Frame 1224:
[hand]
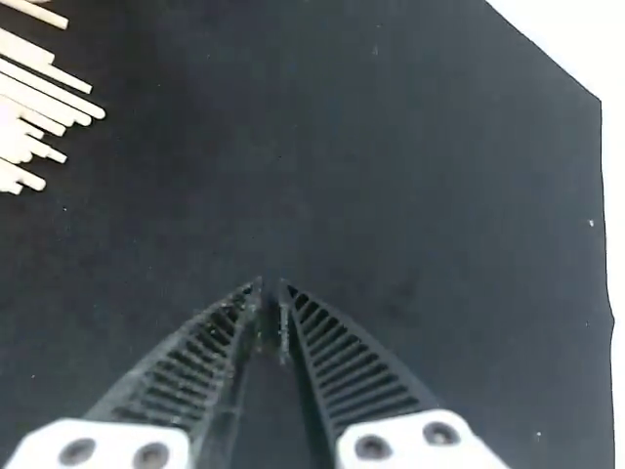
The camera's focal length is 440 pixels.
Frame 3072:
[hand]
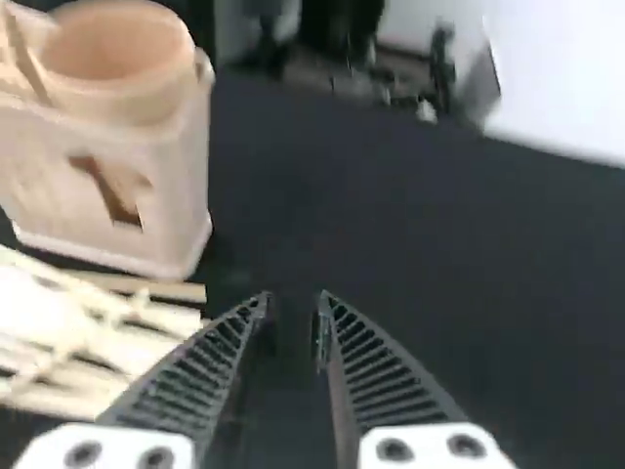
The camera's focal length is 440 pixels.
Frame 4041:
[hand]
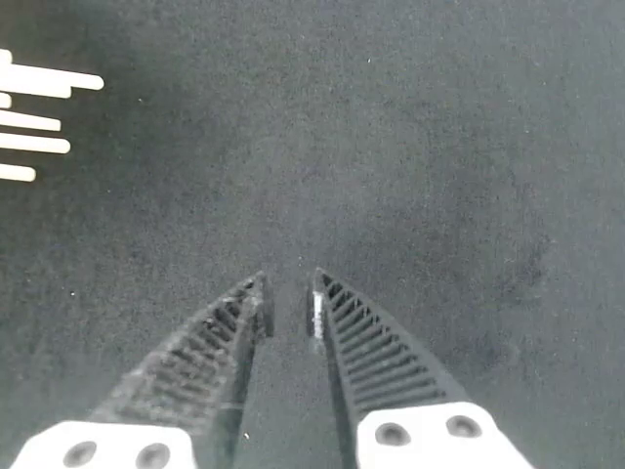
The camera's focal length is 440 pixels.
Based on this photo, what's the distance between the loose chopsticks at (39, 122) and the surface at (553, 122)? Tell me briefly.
Just about 26.1 centimetres.
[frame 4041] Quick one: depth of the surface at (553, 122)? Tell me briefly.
Roughly 25.4 centimetres.
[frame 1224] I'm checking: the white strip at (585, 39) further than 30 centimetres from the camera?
Yes
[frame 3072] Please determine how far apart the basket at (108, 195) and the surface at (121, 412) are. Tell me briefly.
About 22.9 centimetres.
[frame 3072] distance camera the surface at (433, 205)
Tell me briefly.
Estimated at 40.2 centimetres.
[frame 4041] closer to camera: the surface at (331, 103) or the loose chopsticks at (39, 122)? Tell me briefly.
Looks like the loose chopsticks at (39, 122).
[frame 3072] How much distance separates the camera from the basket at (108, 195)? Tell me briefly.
Looks like 28.7 centimetres.
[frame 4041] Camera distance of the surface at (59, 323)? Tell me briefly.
Maybe 17.8 centimetres.
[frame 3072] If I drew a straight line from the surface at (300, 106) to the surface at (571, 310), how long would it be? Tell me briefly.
About 30.3 centimetres apart.
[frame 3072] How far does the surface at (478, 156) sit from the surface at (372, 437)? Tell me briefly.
That's roughly 41.0 centimetres.
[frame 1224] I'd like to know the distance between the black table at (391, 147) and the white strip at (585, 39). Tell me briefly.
My estimate is 40.1 centimetres.
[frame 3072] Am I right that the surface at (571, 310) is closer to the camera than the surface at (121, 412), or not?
No
